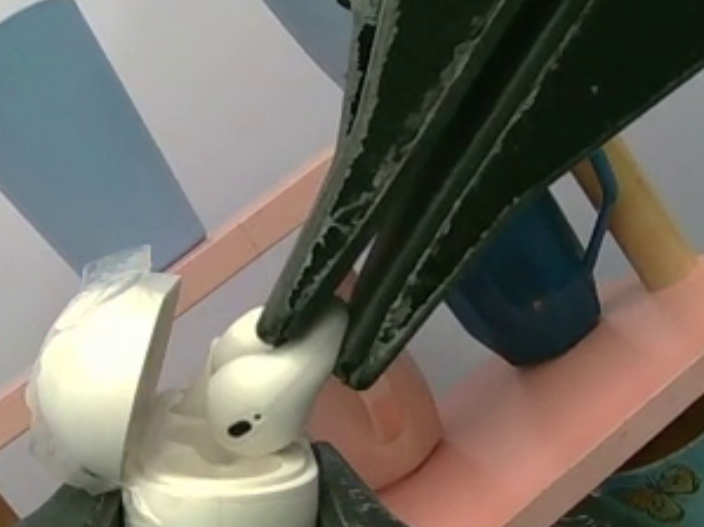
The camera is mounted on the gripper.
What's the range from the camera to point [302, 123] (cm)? About 70.6 centimeters
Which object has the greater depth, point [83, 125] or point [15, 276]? Point [15, 276]
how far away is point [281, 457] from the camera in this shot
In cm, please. About 11.4 centimeters
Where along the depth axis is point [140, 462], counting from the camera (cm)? About 11.0 centimeters
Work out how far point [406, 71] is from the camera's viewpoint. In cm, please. About 11.3 centimeters
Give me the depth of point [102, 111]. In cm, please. About 40.9 centimeters
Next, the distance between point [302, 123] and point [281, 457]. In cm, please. About 60.7 centimeters
